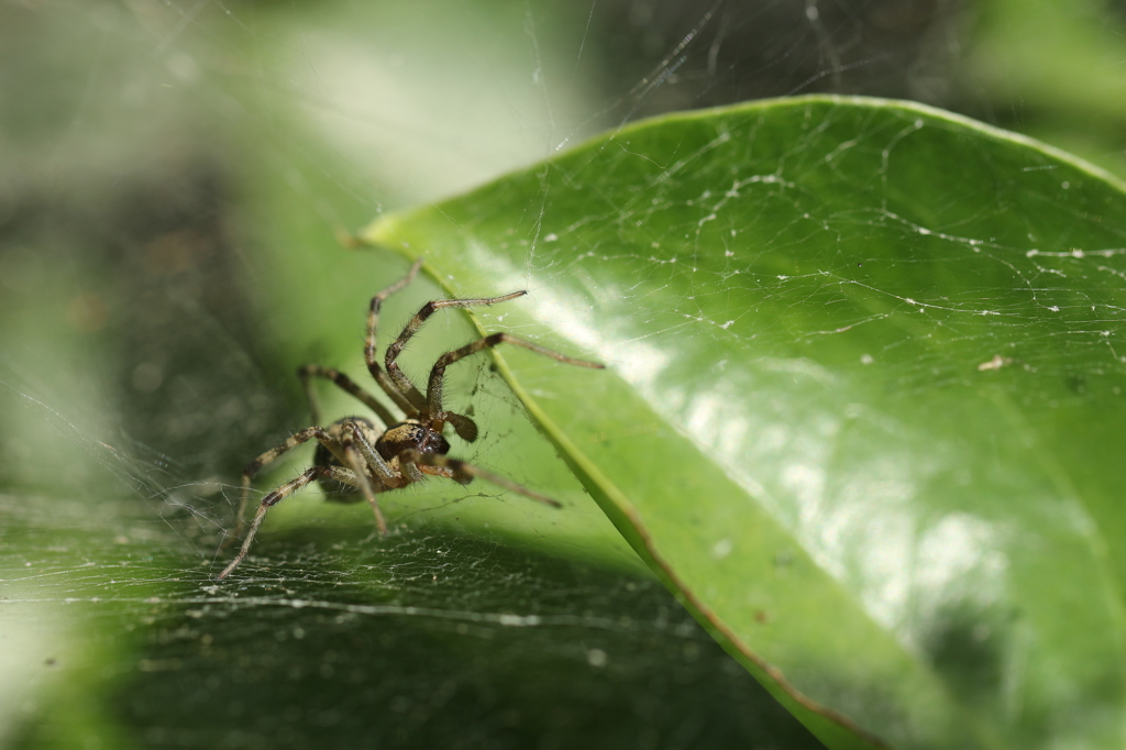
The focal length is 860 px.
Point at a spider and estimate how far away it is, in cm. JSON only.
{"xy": [395, 445], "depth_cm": 5.0}
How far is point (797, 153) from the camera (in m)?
0.033
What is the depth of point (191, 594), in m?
0.040
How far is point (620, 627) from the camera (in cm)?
4.4
